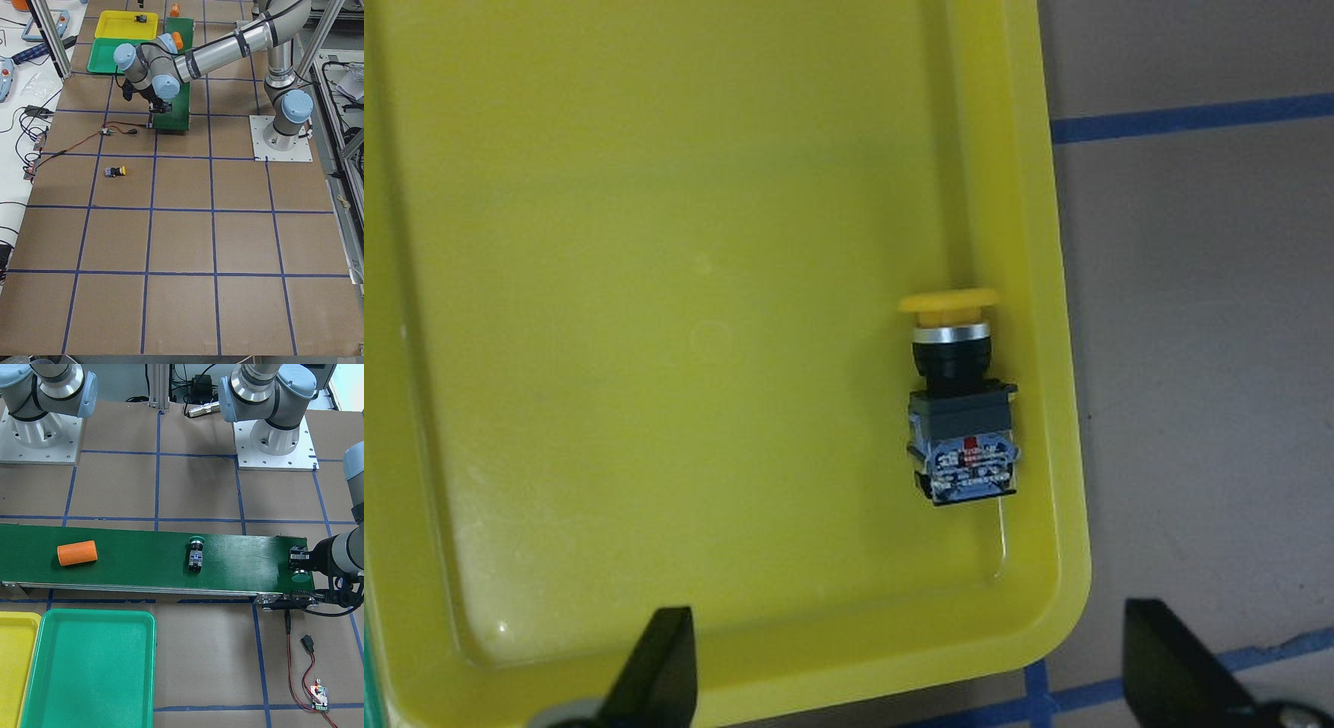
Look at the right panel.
do i go right to grab the yellow-capped push-button at 960,403?
Answer: yes
Would the hand remain short of the yellow-capped push-button at 960,403 following a 0.051 m forward move along its axis?
Answer: yes
